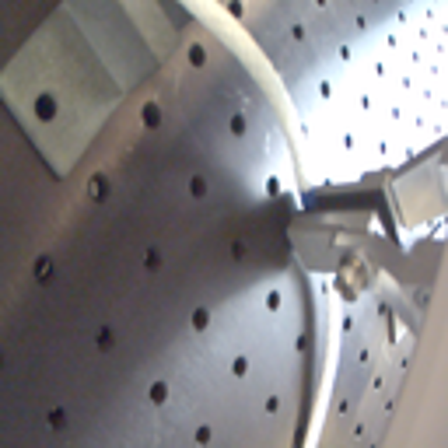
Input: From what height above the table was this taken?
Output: approximately 4.4 inches
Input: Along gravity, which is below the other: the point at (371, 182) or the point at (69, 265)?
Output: the point at (69, 265)
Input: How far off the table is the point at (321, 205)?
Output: approximately 0.8 inches
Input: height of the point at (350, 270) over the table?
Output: approximately 1.9 inches
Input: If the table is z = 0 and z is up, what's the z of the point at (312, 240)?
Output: approximately 1.0 inches
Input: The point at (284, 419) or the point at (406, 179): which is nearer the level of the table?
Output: the point at (284, 419)
